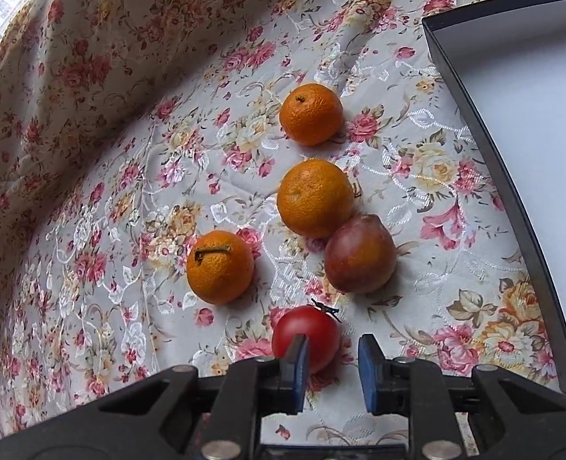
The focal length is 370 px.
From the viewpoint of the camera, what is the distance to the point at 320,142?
235 mm

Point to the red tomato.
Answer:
(310,326)

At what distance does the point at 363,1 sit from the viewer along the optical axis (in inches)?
10.18

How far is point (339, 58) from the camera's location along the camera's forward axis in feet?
0.824

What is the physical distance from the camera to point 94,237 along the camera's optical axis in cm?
33.2

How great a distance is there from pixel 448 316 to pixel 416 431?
124mm

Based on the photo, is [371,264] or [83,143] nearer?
[371,264]

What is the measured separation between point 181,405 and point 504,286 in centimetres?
15.7

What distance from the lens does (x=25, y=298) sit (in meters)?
0.385

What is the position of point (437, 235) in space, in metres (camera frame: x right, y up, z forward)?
(0.080, -0.002, 0.185)

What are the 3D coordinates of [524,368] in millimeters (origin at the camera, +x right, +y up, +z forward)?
(112, -65, 141)

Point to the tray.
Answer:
[515, 183]

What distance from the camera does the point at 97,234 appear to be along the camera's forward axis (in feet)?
1.088

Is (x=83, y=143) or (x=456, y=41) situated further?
(x=83, y=143)

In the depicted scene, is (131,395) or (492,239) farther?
(492,239)

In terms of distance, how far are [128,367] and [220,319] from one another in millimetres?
97

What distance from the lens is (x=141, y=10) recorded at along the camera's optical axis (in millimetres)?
294

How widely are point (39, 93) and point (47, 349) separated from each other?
0.261m

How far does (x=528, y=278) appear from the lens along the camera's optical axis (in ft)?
0.507
